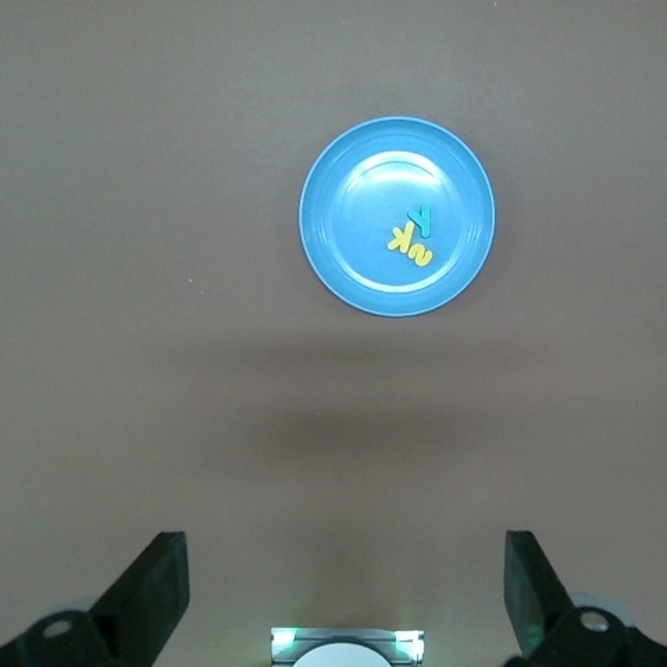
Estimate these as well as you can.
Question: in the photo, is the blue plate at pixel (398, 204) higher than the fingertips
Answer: Yes.

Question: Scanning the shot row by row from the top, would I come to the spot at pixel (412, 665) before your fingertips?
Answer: No.

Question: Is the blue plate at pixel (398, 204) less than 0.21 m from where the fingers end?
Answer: No.

